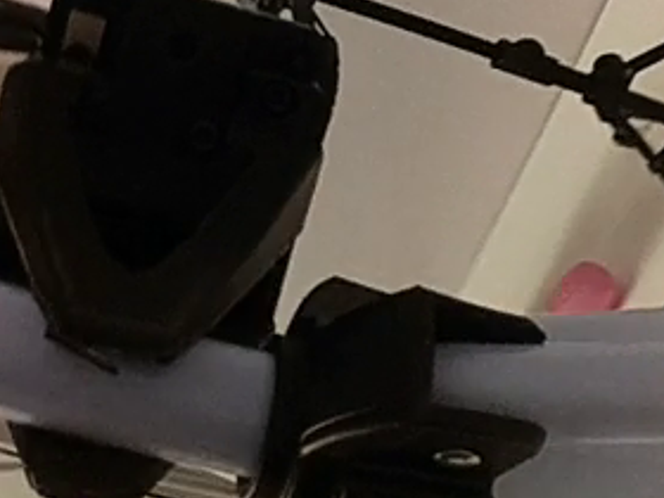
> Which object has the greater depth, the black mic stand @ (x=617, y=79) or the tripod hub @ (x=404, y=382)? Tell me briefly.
It's the black mic stand.
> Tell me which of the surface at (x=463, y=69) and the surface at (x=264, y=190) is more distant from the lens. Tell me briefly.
The surface at (x=463, y=69) lies farther out.
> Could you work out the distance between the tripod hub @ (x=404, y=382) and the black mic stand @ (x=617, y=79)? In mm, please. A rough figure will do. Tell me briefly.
Straight line: 444 millimeters.
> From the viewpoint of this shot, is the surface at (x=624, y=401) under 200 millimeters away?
Yes
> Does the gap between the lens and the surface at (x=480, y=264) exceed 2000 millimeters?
No
